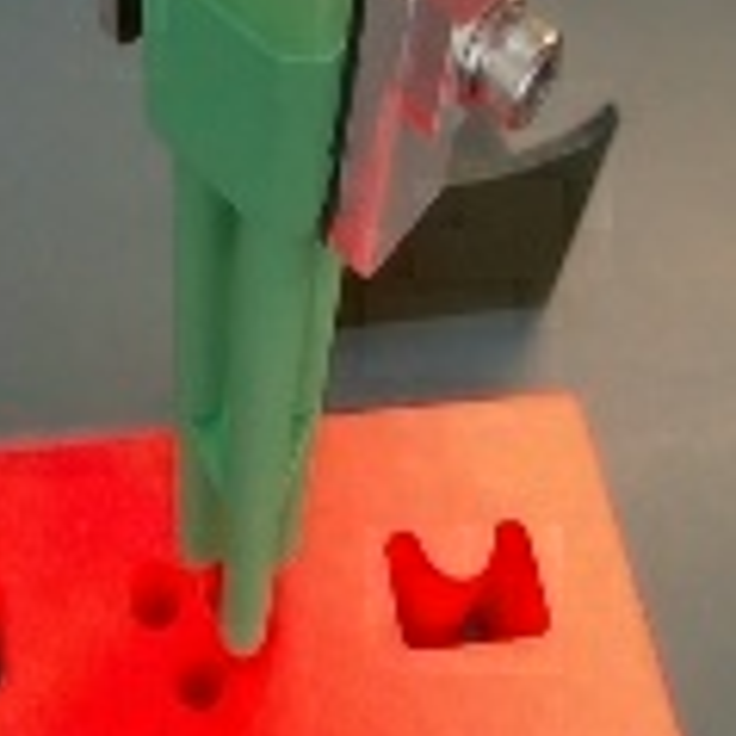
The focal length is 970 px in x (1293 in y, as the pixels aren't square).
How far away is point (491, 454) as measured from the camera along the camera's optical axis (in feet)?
0.973

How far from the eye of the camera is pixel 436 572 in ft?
0.917

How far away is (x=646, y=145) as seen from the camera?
17.25 inches

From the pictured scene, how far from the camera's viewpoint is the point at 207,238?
0.517 feet

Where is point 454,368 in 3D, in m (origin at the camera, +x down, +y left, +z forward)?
(0.000, -0.031, 0.370)

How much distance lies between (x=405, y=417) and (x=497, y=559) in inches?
1.59

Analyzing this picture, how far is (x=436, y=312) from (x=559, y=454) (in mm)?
88

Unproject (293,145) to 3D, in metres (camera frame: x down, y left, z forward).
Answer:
(-0.022, 0.010, 0.125)

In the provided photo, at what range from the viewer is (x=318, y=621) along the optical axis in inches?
10.39

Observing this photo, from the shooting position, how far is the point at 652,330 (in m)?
0.394

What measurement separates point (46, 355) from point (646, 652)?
20.7 centimetres

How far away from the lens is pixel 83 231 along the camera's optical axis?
0.365m

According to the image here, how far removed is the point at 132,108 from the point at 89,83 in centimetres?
2.2

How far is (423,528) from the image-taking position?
0.282 m

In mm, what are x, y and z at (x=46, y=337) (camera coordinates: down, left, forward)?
(-8, 118, 342)

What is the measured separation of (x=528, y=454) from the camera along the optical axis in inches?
11.77
